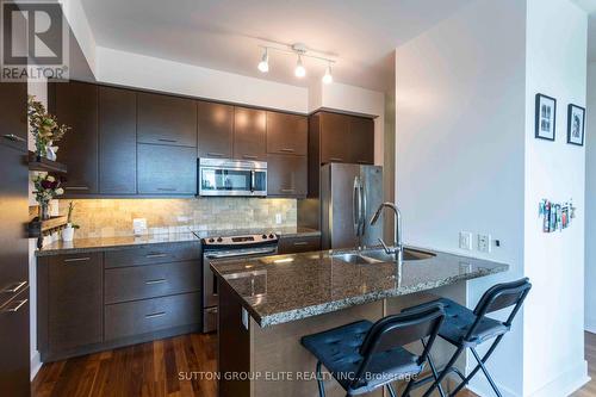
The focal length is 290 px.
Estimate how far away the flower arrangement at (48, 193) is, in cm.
226.8
